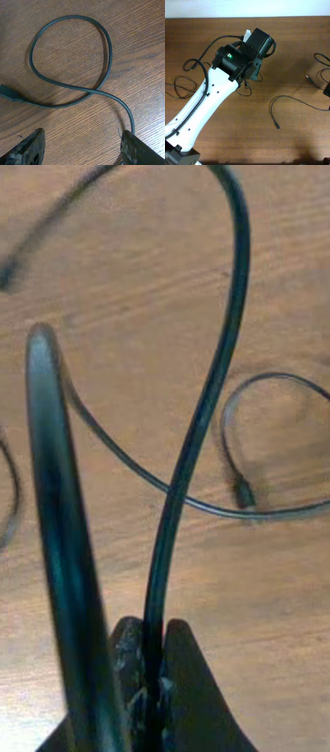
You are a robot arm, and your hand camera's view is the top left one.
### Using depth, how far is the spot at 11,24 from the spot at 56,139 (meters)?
0.170 meters

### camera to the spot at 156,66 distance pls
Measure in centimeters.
18.8 centimeters

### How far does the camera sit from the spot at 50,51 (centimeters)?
20.1 centimeters

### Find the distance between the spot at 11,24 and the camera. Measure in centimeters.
21.0 centimeters

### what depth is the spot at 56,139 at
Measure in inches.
7.4 inches

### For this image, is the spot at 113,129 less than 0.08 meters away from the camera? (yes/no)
No

